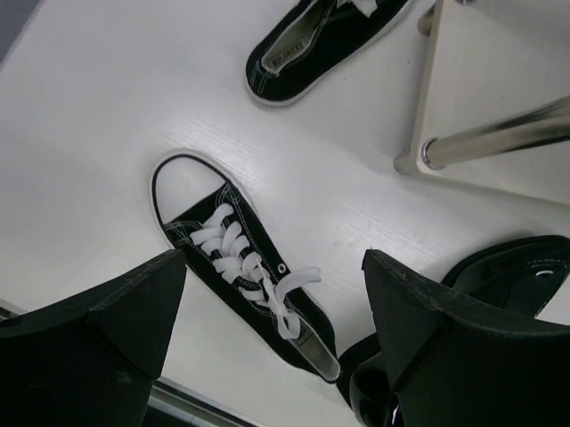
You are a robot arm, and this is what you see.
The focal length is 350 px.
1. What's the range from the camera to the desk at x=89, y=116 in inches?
Estimated at 13.4 inches.
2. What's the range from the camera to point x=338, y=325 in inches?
Estimated at 15.0 inches.
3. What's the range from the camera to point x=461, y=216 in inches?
Estimated at 15.7 inches.
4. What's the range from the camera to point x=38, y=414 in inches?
Estimated at 2.7 inches.
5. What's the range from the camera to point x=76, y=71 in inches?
Estimated at 13.3 inches.
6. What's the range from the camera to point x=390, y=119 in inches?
Estimated at 15.1 inches.
